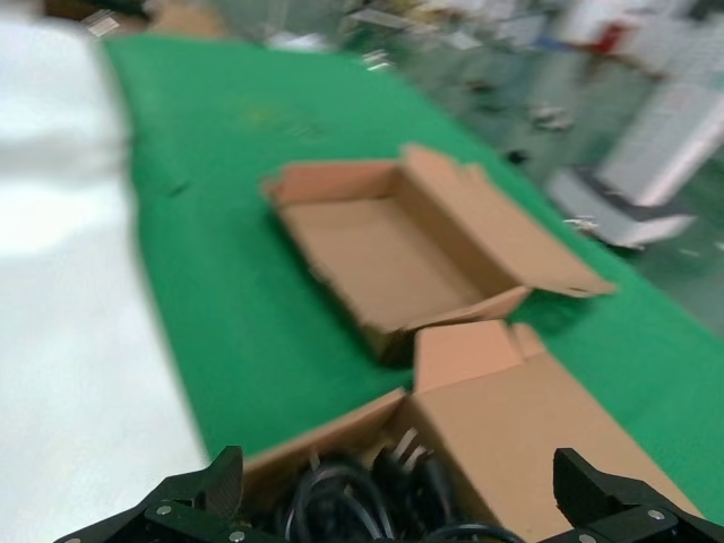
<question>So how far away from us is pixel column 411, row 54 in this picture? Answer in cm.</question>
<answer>420.2 centimetres.</answer>
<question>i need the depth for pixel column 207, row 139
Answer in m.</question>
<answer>0.594 metres.</answer>
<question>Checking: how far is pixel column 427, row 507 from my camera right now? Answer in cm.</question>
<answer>28.2 centimetres.</answer>
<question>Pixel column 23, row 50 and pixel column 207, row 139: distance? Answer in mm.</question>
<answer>309 millimetres.</answer>
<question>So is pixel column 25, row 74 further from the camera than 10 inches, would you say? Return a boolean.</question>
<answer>True</answer>
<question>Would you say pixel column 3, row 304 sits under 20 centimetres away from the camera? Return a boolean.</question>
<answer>False</answer>
